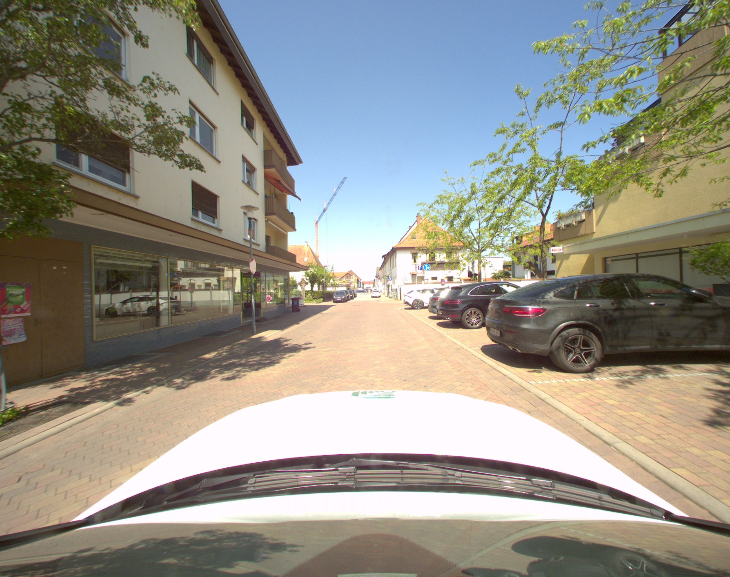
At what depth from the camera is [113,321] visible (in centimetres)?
742

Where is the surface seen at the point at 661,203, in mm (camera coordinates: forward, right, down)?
(12465, 13294, -3768)

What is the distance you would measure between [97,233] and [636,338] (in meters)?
10.9

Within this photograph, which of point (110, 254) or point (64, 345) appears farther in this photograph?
point (110, 254)

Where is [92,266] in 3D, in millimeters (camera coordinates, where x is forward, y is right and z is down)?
(6042, -6139, -452)

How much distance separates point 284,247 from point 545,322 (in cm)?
1906

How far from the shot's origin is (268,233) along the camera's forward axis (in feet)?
64.6

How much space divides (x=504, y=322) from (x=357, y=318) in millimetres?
10130

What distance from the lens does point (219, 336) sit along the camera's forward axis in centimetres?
976

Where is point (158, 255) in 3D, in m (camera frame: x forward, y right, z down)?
(8.01, -6.22, -0.92)

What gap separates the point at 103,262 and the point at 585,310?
33.2ft

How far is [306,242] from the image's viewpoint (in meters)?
73.4

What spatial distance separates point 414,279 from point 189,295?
88.8 feet

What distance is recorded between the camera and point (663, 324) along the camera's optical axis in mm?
4404

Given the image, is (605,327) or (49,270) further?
(49,270)

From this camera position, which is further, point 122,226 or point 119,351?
point 119,351

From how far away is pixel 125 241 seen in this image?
22.7 feet

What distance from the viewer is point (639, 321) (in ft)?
14.6

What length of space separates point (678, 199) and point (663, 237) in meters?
2.20

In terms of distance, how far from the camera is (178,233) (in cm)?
694

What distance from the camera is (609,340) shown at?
14.7 feet

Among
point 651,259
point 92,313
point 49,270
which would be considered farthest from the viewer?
point 651,259

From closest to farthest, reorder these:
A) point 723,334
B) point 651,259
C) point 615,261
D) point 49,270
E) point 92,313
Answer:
point 723,334, point 49,270, point 92,313, point 651,259, point 615,261
